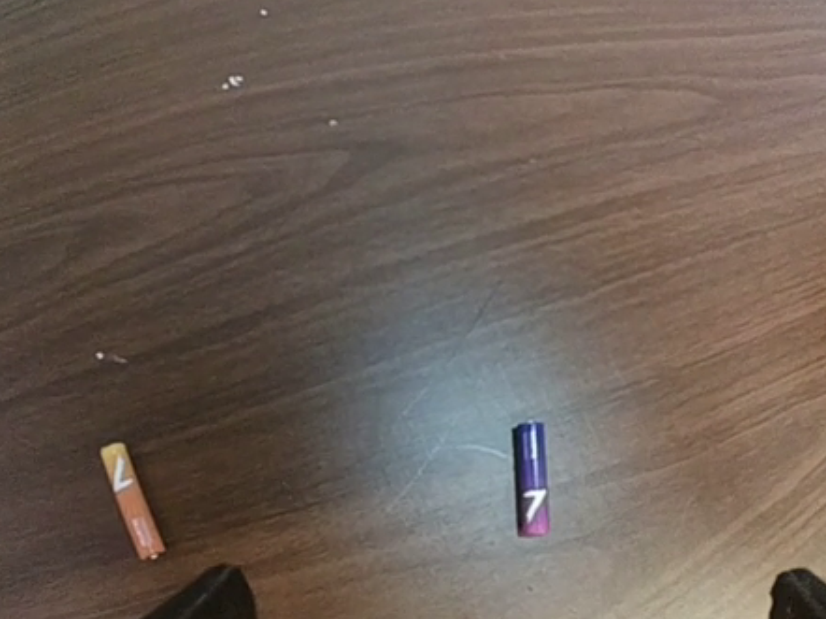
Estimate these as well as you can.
Suppose someone mistakenly exchanged the positions of the purple battery at pixel (527,434) and the orange battery at pixel (128,492). Would the orange battery at pixel (128,492) end up on the right or left of the purple battery at pixel (527,434) from this camera's view?
right

To slide the orange battery at pixel (128,492) away from the centre of the photo, which side of it should I push, right or left?
right

